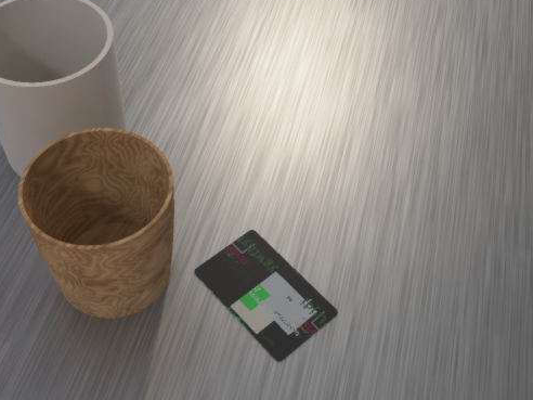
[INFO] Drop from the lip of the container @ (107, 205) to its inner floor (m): 0.089
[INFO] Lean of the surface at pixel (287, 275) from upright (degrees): 90
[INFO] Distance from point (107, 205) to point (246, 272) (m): 0.104
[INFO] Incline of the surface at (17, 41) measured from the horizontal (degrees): 90
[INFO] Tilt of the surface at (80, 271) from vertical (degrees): 3
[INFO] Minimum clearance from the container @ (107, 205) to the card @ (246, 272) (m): 0.016
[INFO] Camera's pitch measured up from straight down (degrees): 37
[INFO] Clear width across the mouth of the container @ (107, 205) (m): 0.082
